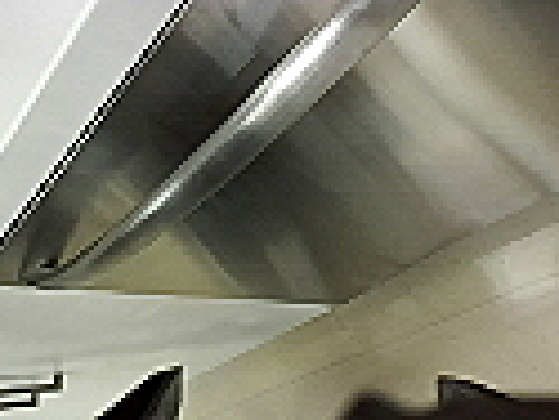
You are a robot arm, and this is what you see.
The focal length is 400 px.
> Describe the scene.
A close, tilted view shows a shiny metal front with a long bar handle running diagonally across it. White surfaces sit beside it, and a pale beige surface with thin lines is at the lower right. Dark shapes, probably parts of the gripper, poke in along the bottom edge.
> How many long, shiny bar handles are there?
Just one.
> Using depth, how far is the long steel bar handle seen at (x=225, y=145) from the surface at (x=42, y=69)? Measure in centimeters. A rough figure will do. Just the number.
11
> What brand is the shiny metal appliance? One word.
Can't tell.
